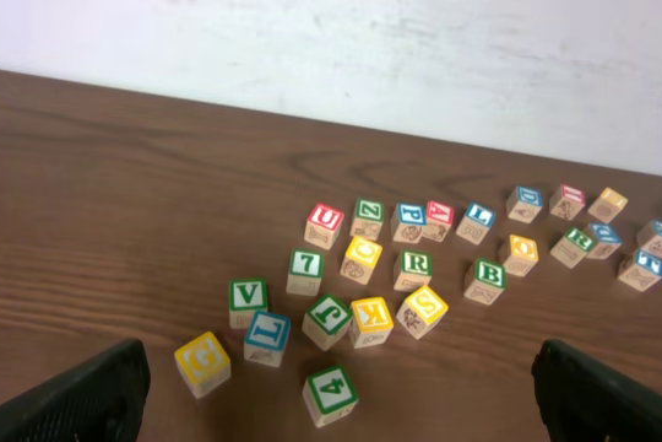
Q: If an object at the centre and the block at pixel (202, 357) were listed from left to right, would the block at pixel (202, 357) be listed after or before the centre object?
A: before
Q: Pushing the block at pixel (202, 357) over toward the yellow cube at pixel (363, 253): right or left, camera view?
A: right
